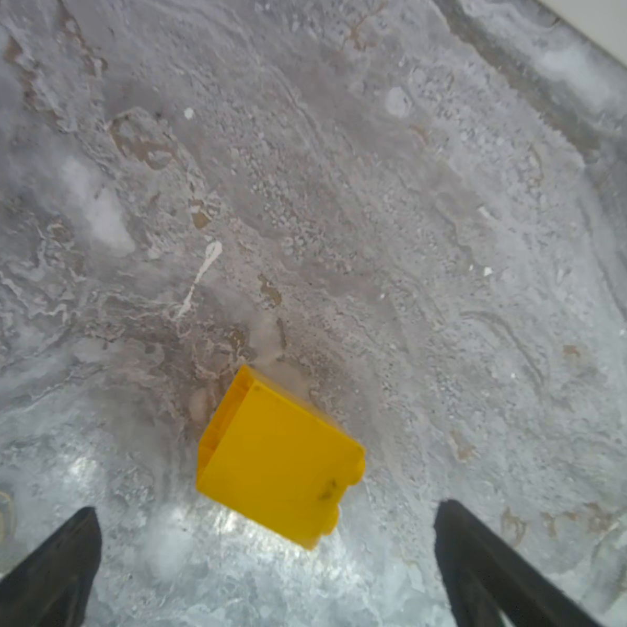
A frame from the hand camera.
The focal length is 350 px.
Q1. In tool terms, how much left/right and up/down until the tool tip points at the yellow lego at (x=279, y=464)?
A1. Right: 0.00 m, up: 0.01 m

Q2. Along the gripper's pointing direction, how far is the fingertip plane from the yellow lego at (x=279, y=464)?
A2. About 0.01 m

